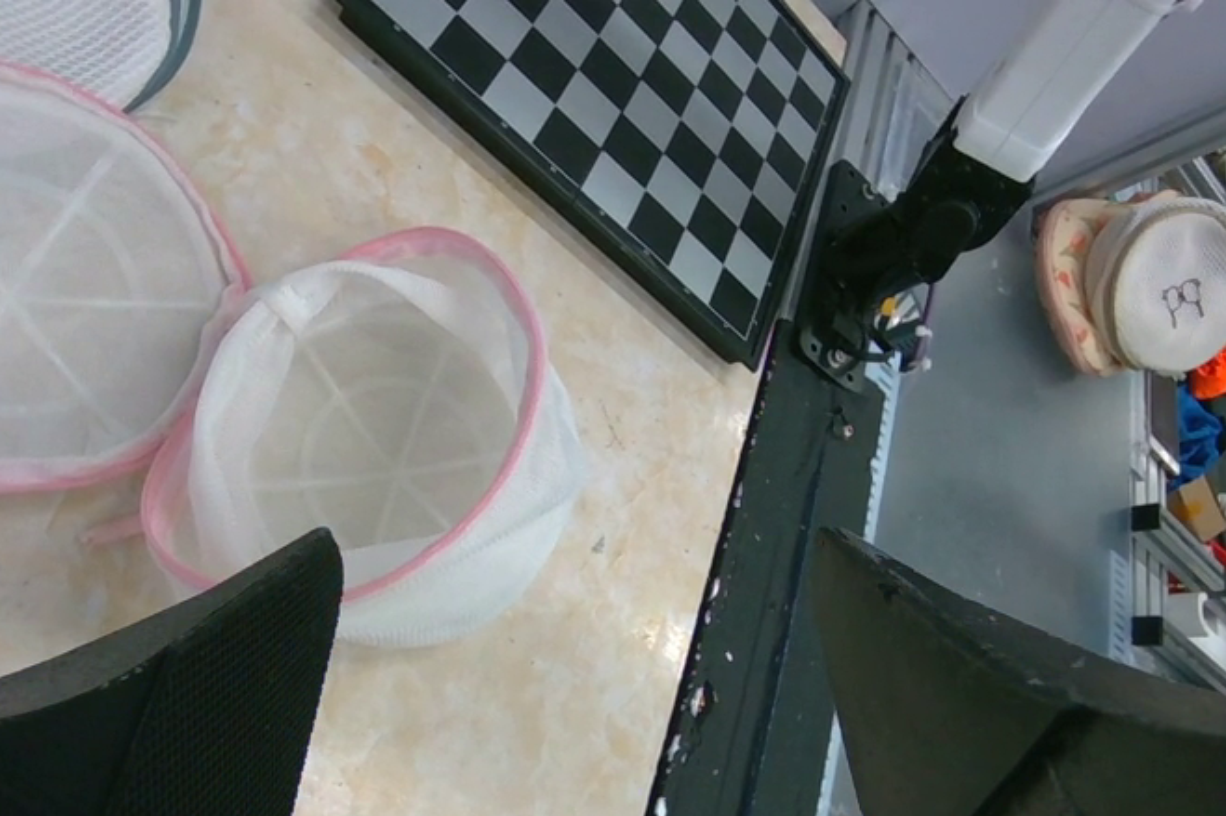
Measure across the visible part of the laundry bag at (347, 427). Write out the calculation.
Real size ≈ 16.5 cm
Endpoints: (218, 353), (554, 545)
Size in the image = √((554 − 218)² + (545 − 353)²) = 387 px
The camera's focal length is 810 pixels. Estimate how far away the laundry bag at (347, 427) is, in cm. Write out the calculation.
Distance from the camera = focal length × real size / size in the image = 810 × 16.5 / 387 = 34.5 cm
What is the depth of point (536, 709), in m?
0.39
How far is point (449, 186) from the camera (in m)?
0.43
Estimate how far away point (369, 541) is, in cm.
36.2
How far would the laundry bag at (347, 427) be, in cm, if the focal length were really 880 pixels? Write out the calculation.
Distance from the camera = focal length × real size / size in the image = 880 × 16.5 / 387 = 37.5 cm
